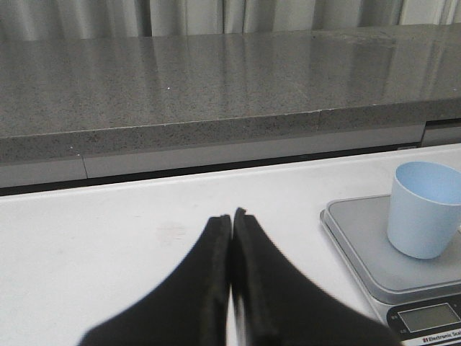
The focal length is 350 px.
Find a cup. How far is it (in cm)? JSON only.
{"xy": [425, 208], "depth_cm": 33.3}
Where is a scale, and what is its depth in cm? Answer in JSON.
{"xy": [413, 293], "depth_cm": 34.7}
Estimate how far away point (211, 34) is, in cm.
106.2
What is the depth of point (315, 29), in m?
1.14
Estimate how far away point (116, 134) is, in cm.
51.6
